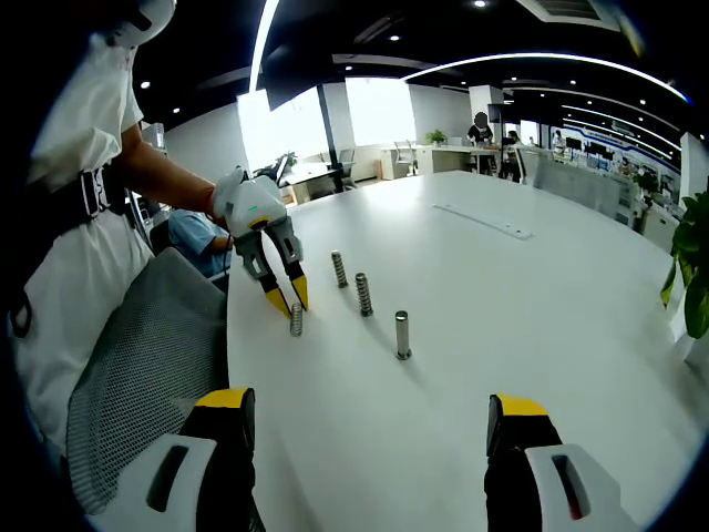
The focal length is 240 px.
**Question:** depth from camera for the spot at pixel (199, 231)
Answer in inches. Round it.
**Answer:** 34 inches or so.

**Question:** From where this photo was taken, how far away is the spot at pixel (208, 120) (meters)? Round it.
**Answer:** 2.67 meters from the camera.

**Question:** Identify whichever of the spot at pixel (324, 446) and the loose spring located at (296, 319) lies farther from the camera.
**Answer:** The farther one is the loose spring located at (296, 319).

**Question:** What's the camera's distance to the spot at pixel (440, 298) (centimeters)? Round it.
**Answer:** Approximately 31 centimeters.

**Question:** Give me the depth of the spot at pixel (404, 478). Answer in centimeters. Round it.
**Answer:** It's 14 centimeters away.

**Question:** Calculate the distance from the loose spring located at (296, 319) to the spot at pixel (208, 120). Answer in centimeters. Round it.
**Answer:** It's about 459 centimeters.

